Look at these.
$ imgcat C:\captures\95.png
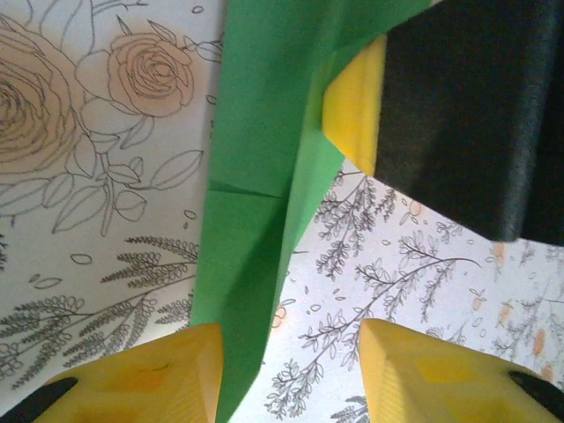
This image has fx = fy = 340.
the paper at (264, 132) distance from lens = 5 inches
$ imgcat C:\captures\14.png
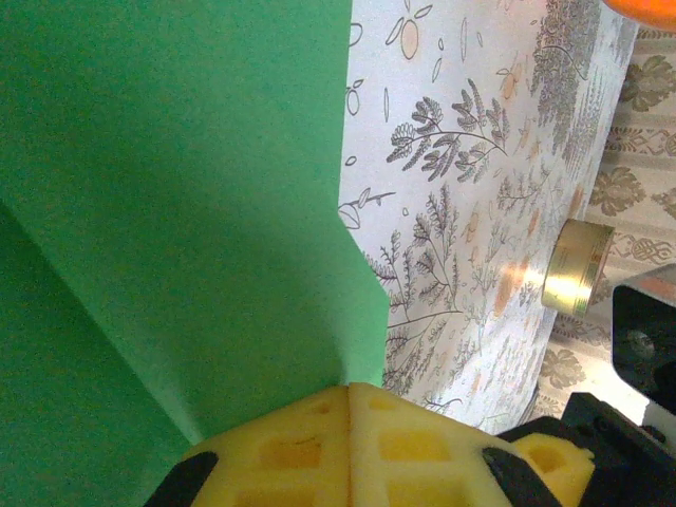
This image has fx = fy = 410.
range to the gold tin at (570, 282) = 15 inches
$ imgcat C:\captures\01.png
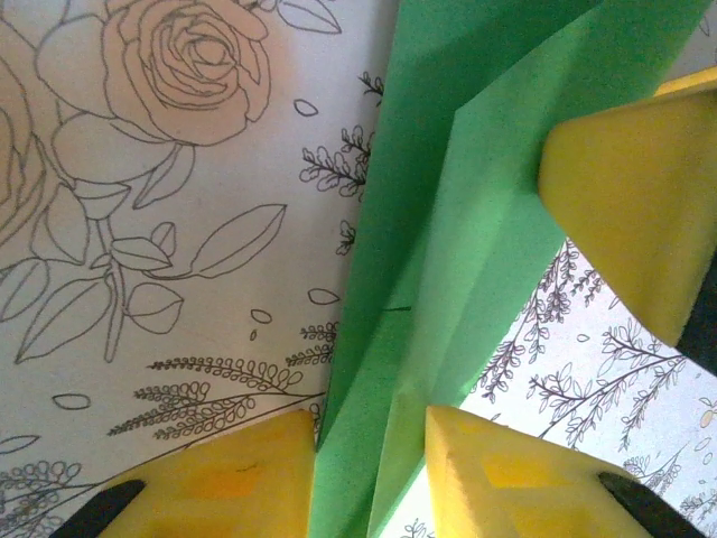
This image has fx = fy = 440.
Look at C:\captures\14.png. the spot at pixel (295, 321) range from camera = 3 inches
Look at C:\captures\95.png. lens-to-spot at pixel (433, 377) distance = 3 inches
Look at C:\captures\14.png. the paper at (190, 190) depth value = 2 inches
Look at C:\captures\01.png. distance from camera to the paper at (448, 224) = 4 inches
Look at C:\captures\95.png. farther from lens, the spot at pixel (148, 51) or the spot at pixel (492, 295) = The spot at pixel (492, 295)
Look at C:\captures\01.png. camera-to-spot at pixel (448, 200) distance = 4 inches
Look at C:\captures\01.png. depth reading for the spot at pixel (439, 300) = 4 inches
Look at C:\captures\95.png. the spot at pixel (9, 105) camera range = 4 inches
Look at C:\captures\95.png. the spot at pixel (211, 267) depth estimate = 5 inches
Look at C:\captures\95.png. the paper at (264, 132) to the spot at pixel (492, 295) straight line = 8 inches
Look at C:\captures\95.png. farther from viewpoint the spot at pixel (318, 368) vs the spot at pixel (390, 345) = The spot at pixel (318, 368)
